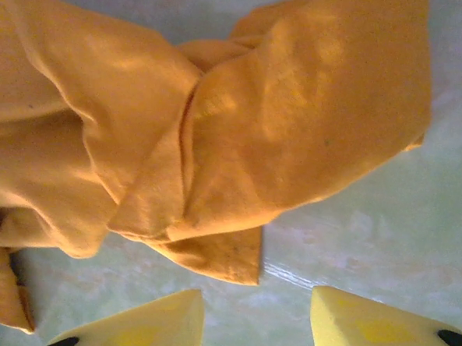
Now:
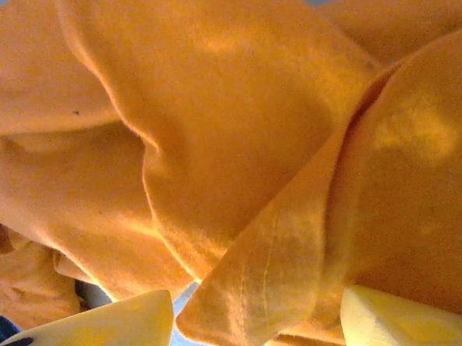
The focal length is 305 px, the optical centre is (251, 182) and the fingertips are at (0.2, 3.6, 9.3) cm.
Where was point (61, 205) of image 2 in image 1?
[22, 168]
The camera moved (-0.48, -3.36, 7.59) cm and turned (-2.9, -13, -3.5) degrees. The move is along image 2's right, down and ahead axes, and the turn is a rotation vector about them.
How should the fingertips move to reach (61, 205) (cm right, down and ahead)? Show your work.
In image 1: (22, 168)
Lens distortion: small
With the camera's turn undone = (22, 168) rotated by (2.9, 13, 3.5) degrees = (117, 145)
Parallax in y = 145 − 205 = -60 px
Pixels from centre = 145 − 182 = -37 px
Depth = (focal length × move down − pixels from centre × move ahead) ÷ parallax = (305 × (-3.36) − (-37) × 7.59) ÷ (-60) = (-1024.8 − (-280.83)) ÷ (-60) = -743.97 ÷ (-60) = 12.4 cm
Right of the camera = (x − centre x) × depth ÷ focal length = (61 − 251) × 12.4 ÷ 305 = -7.7 cm
Down from the camera = (y − centre y) × depth ÷ focal length = (205 − 182) × 12.4 ÷ 305 = 0.9 cm
From the fingertips = (right, down, depth) − fingertips = (-7.7, 0.9, 12.4) − (0.2, 3.6, 9.3) = (-7.9, -2.7, 3.1) cm
Between the fingers? no
